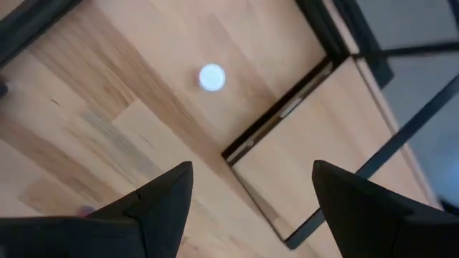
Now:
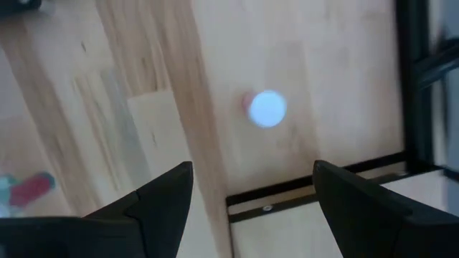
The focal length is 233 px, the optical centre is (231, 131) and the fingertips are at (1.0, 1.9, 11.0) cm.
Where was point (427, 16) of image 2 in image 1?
out of view
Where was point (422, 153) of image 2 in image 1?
[338, 48]
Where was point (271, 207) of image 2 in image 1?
[253, 142]
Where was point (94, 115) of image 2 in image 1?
[93, 147]
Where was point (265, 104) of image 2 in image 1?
[209, 74]
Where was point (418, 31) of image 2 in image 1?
out of view
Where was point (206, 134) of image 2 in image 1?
[182, 117]
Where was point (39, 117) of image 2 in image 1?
[55, 170]
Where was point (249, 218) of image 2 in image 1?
[242, 157]
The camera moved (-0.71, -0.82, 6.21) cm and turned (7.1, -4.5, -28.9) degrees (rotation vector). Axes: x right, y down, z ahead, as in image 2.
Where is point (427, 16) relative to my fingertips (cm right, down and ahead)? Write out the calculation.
In image 1: out of view, so can't triangulate
Depth ≈ 21.0 cm
Right of the camera ≈ 17.9 cm
Down from the camera ≈ -10.4 cm
From the fingertips = (right, down, depth) − fingertips = (17.9, -10.4, 21.0) − (1.0, 1.9, 11.0) = (16.9, -12.3, 10.0) cm
If I closed now, would that point be between the fingertips? no
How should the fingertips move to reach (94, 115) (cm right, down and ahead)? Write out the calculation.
In image 1: (93, 147)
Lens distortion: small
Without the rotation = (93, 147) rotated by (-7.1, 4.5, 28.9) degrees = (118, 112)
Disparity in x = 118 − 94 = 24 px
Pixels from centre = 118 − 231 = -113 px
Depth = (focal length × move right − pixels from centre × move ahead) / disparity = (233 × (-0.71) − (-113) × 6.21) / 24 = (-165.43 − (-701.73)) / 24 = 536.3 / 24 = 22.3 cm
Right of the camera = (x − centre x) × depth / focal length = (94 − 231) × 22.3 / 233 = -13.1 cm
Down from the camera = (y − centre y) × depth / focal length = (115 − 131) × 22.3 / 233 = -1.5 cm
From the fingertips = (right, down, depth) − fingertips = (-13.1, -1.5, 22.3) − (1.0, 1.9, 11.0) = (-14.1, -3.4, 11.3) cm
If I closed now, would that point be between the fingertips? no
